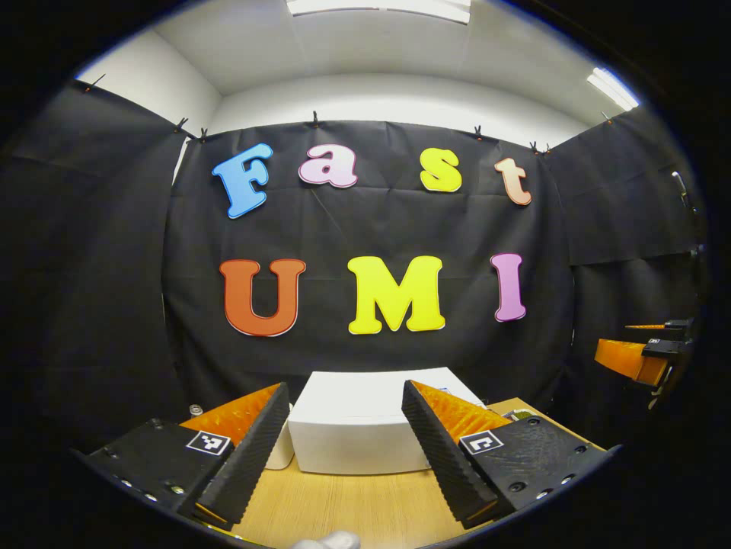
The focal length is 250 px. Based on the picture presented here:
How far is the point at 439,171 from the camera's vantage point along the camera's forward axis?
86.9 cm

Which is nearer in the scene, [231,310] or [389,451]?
[389,451]

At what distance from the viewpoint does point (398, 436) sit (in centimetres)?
35.4

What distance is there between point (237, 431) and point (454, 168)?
3.534 ft

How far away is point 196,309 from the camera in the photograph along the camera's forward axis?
26.51 inches

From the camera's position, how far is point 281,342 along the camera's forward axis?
0.742 metres

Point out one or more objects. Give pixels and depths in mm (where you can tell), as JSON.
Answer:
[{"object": "white microwave oven", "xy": [357, 423], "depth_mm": 358}, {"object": "wooden table", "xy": [353, 507]}]

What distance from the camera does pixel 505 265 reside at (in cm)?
83.9

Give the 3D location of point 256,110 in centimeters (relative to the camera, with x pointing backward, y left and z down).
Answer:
(-84.3, 51.5, -91.5)

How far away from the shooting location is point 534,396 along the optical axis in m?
0.801

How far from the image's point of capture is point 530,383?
80.3 centimetres

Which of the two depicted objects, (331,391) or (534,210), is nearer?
(331,391)

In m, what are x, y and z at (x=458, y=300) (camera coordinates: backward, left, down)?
(-0.836, -0.338, 0.107)

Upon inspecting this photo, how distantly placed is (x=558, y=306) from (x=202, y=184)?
157.8 centimetres

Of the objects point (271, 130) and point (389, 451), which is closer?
point (389, 451)

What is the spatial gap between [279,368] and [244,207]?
65.6 cm

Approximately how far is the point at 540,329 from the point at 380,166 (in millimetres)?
995

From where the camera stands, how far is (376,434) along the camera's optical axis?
0.354m
